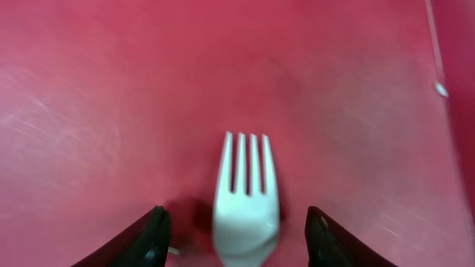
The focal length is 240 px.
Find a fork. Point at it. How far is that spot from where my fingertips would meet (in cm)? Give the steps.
Where the fingertips would meet: at (235, 219), depth ≈ 9.5 cm
Fork: at (245, 212), depth ≈ 9.2 cm
Forward = object depth - fingertip depth = 9.2 - 9.5 = -0.3 cm
Right of the fingertips ≈ 0.4 cm
Down from the fingertips ≈ -0.4 cm
Total distance = √(forward² + right² + down²) = √((-0.3)² + 0.4² + (-0.4)²) = 0.6 cm
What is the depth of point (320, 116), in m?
0.103
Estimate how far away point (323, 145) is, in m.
0.104
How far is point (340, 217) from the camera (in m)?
0.106
